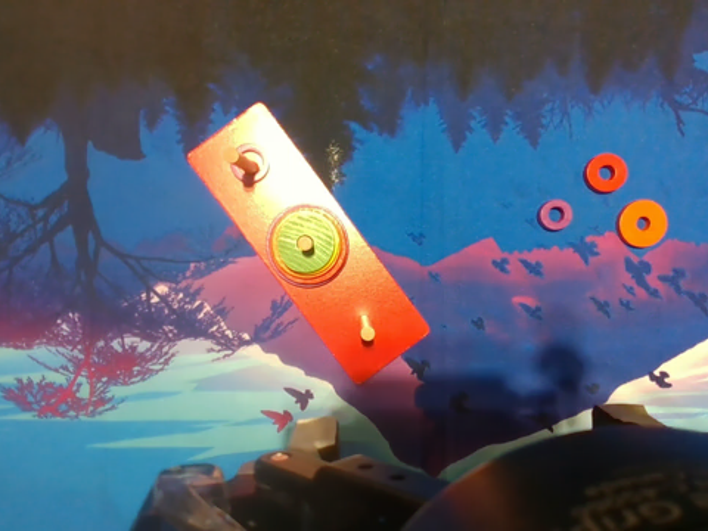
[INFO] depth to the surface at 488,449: 427 mm.
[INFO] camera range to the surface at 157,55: 420 mm.
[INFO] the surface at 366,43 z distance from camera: 421 mm.
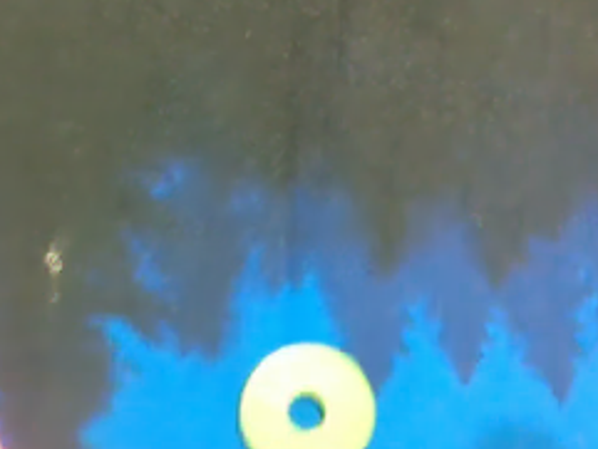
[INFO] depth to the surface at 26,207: 277 mm.
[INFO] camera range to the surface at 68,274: 277 mm.
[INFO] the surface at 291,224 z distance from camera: 291 mm.
